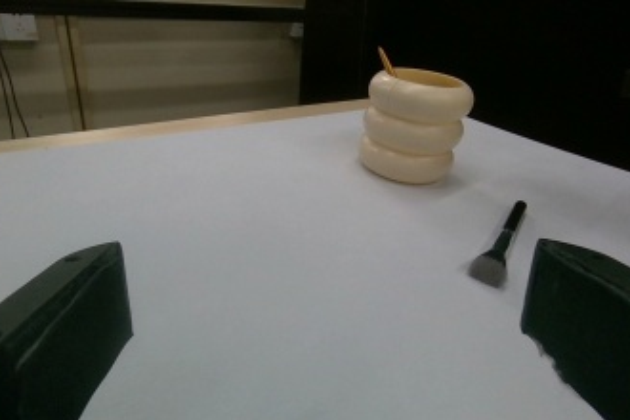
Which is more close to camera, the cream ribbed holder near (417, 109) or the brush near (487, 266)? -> The brush.
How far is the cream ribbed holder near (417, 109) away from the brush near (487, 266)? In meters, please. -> Approximately 0.165 meters.
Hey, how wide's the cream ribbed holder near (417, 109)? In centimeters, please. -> Approximately 9.3 centimeters.
